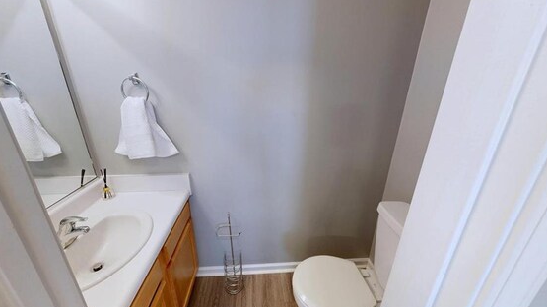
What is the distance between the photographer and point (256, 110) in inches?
52.2

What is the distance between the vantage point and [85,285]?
2.40ft

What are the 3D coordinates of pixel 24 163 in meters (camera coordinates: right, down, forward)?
(-0.35, 0.01, 0.29)

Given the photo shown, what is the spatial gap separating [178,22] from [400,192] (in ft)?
5.29

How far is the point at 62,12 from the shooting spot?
1064 millimetres

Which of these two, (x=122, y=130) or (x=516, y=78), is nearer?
(x=516, y=78)

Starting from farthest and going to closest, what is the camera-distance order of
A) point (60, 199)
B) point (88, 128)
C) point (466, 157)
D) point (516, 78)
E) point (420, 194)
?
point (88, 128)
point (60, 199)
point (420, 194)
point (466, 157)
point (516, 78)

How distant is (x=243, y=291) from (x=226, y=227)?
48 centimetres

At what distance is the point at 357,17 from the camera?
121 centimetres

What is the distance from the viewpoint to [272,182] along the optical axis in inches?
58.7

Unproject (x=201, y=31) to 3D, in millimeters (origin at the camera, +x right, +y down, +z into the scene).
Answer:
(-388, -647, 1161)

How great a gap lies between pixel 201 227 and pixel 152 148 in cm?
67

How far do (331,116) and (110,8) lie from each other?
132 cm

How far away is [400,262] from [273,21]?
46.7 inches

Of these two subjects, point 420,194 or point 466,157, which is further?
point 420,194

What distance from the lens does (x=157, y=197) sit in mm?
1337

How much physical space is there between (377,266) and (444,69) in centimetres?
110

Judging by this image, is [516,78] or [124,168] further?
[124,168]

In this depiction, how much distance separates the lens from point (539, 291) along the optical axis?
0.37 metres

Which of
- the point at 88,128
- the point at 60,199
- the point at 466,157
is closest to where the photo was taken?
the point at 466,157

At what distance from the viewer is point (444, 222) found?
1.38 ft

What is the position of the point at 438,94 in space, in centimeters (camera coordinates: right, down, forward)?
(82, -30, 117)

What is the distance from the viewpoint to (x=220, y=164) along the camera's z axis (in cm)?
142
